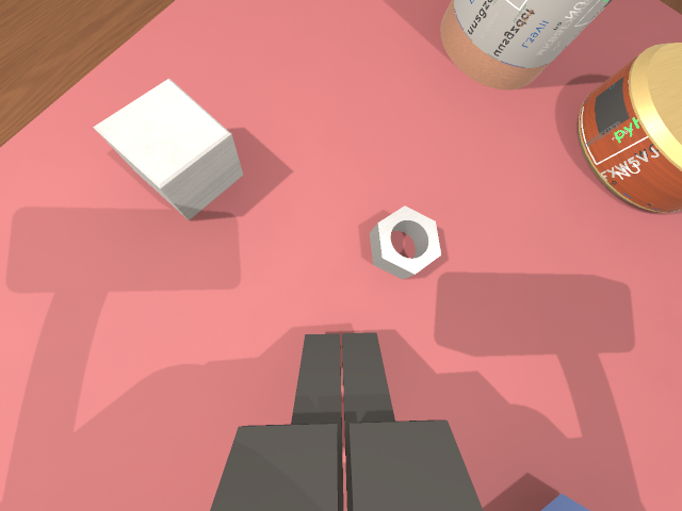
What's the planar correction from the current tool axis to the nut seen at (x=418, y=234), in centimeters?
3.5 cm to the right, 3.2 cm up.
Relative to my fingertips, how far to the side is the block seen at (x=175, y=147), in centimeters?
5.4 cm to the left.
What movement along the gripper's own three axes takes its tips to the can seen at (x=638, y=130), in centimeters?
14.1 cm to the right, 7.5 cm up, 5.9 cm forward.
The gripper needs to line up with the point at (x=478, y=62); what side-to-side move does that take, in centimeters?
7.6 cm to the right.
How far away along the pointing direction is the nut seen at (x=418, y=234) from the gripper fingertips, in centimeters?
3.4 cm.
